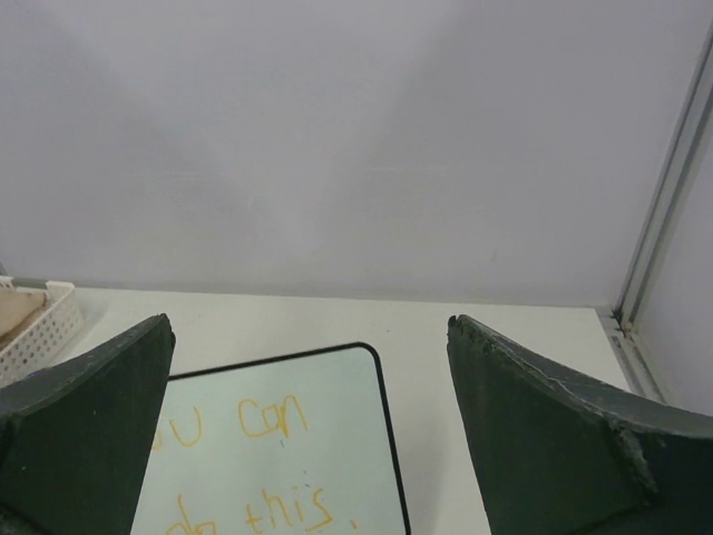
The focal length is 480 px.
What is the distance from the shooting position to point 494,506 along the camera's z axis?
0.116m

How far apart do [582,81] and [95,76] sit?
0.688m

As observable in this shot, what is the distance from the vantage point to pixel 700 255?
2.123ft

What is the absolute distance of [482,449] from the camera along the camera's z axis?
0.399 ft

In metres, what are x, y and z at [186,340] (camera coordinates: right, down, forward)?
(-0.286, 0.123, 0.786)

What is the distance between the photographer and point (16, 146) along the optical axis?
771 millimetres

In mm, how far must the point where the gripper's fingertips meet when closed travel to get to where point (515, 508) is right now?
74

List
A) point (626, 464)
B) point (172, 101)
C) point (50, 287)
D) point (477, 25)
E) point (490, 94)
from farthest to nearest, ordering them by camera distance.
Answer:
point (50, 287), point (172, 101), point (490, 94), point (477, 25), point (626, 464)

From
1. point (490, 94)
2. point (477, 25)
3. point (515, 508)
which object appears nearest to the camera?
point (515, 508)

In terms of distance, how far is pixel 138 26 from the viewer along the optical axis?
0.651 m

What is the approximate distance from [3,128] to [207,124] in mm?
366

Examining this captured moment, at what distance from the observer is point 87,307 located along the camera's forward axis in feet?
2.855

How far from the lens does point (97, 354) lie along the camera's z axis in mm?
103

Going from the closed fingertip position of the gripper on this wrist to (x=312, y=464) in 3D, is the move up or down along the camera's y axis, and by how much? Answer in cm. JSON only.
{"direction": "down", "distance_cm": 17.4}

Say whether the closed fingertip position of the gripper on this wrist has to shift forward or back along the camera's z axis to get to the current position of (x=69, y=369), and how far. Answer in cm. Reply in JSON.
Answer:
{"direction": "back", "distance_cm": 5.5}

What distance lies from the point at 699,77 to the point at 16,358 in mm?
999

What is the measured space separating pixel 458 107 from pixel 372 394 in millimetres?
416

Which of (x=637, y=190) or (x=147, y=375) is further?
(x=637, y=190)

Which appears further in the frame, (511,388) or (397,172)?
(397,172)

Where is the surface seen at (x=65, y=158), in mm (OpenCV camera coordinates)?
(-496, -185, 775)

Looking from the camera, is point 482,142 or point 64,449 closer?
point 64,449

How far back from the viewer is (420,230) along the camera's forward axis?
30.96 inches

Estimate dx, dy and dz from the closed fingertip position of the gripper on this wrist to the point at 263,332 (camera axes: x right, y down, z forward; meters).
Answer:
(-0.141, 0.091, 0.643)

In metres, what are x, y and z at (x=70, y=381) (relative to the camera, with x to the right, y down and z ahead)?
(-0.054, 0.022, 0.086)

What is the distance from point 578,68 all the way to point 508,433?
2.132 feet

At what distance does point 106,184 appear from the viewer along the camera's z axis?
0.796 m

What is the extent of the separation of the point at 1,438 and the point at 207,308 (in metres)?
0.822
